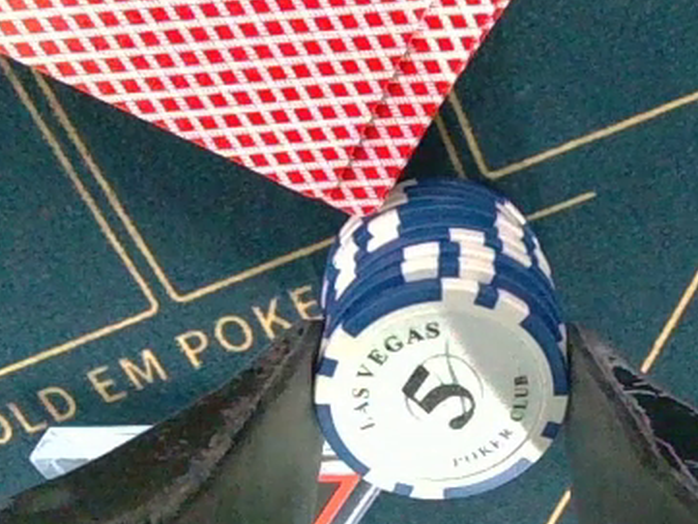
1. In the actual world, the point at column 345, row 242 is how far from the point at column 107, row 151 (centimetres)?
4.5 centimetres
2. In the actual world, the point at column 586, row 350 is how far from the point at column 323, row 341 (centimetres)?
4.1 centimetres
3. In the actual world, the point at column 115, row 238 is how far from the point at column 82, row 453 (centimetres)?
4.5 centimetres
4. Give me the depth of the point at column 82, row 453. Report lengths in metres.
0.172 metres
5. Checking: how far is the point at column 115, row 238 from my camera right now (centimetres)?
15.8 centimetres
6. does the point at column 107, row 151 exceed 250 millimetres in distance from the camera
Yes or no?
no
